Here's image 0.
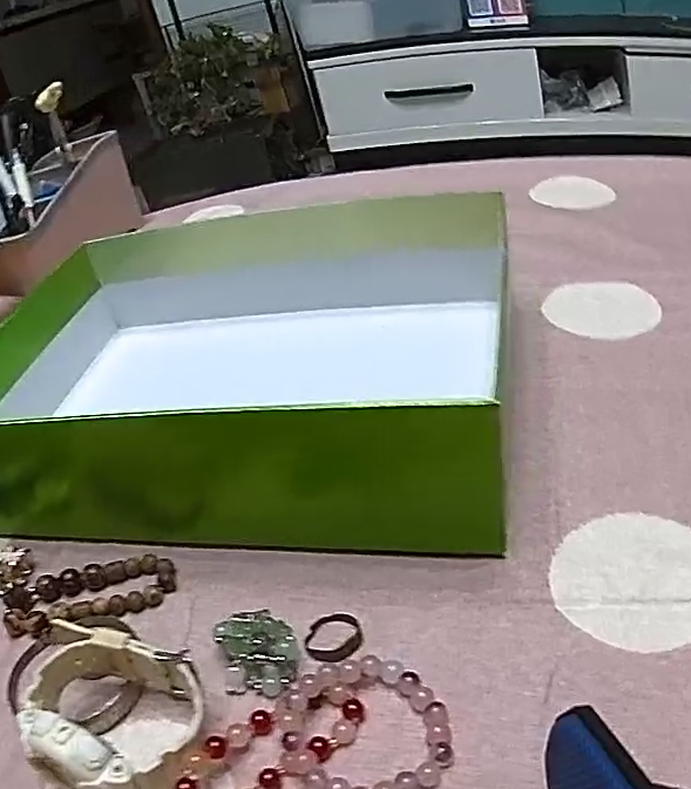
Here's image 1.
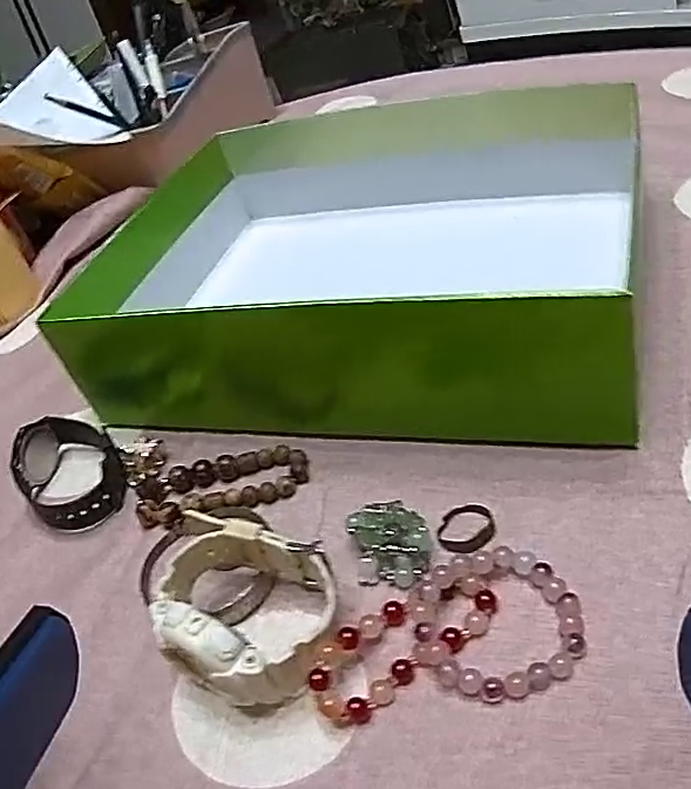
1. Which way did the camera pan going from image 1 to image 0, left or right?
right
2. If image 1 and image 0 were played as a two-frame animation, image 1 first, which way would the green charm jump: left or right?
left
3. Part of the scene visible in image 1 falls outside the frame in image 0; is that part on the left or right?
left
